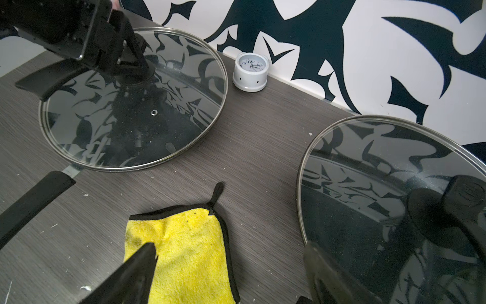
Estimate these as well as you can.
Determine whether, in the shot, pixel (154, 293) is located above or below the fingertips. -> In the shot, pixel (154, 293) is below the fingertips.
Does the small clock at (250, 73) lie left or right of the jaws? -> Right, as far as I can tell.
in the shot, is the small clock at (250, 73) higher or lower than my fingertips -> The small clock at (250, 73) is higher in the shot.
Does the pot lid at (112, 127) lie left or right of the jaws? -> Left, as far as I can tell.
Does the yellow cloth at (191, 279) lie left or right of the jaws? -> Left, as far as I can tell.
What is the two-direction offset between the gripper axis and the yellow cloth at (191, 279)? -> You'd move 6.2 centimeters left and 15.1 centimeters down.
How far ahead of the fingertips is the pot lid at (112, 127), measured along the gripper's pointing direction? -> About 19.1 centimeters.
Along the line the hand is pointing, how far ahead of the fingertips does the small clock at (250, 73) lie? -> 35.5 centimeters.
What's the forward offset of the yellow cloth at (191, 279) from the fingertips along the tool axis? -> 6.9 centimeters more.
